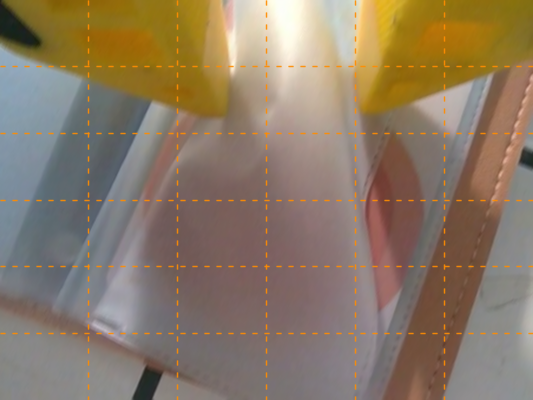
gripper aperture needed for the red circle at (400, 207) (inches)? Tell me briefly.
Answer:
About 0.5 inches.
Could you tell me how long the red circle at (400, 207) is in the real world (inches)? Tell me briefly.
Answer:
Approximately 1.4 inches.
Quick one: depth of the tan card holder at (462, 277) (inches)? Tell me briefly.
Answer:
Somewhere near 4.0 inches.
